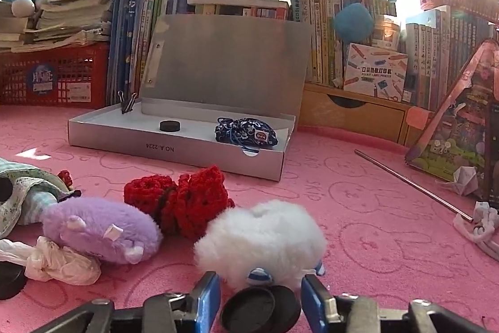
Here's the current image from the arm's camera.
Does the width of the white fluffy toy exceed 0.2 metres? No.
When the purple plush is moved to the black round lid, does it go right or left in the photo? Right.
Seen from the wrist camera, is moving the black round lid toward the crumpled white bag at (x=52, y=260) a move to the right or to the left? Left.
Within the camera frame, is the crumpled white bag at (x=52, y=260) situated up or down from the black round lid? Up.
Getting the purple plush to the white fluffy toy means moving it which way on screen, right or left? Right.
On the screen, which way vertically is the black round lid from the purple plush? Up or down? Down.
